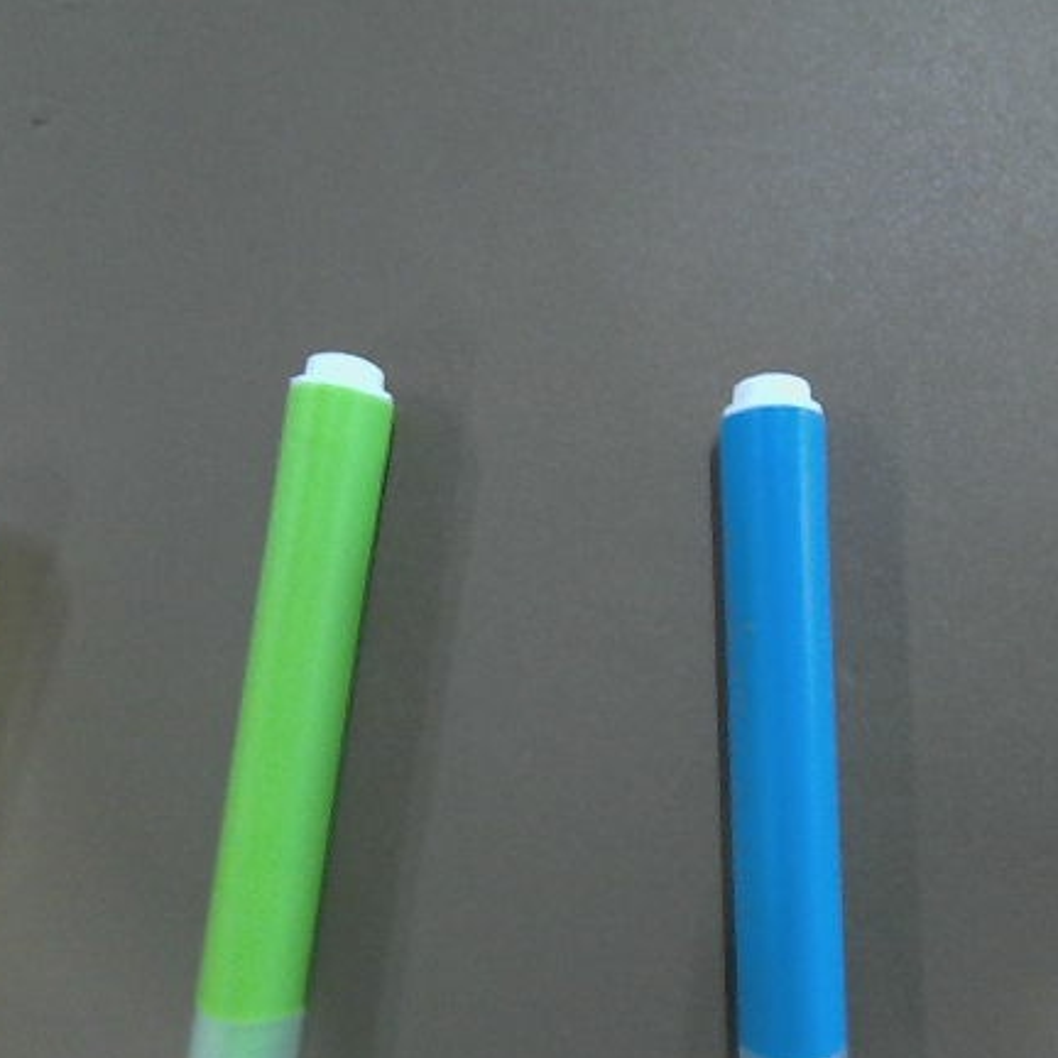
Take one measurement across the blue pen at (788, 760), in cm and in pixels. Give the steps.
Actual size ≈ 1.6 cm
Opposite edges: (729, 762), (836, 759)
Size in the image = √((836 − 729)² + (762 − 759)²) = 107 px
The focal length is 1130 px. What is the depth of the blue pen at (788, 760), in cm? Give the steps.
Depth = focal length × actual size / size in the image = 1130 × 1.6 / 107 = 16.9 cm
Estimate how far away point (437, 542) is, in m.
0.179
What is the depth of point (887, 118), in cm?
18.5
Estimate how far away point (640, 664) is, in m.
0.176
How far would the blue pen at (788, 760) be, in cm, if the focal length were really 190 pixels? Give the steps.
Depth = focal length × actual size / size in the image = 190 × 1.6 / 107 = 2.8 cm
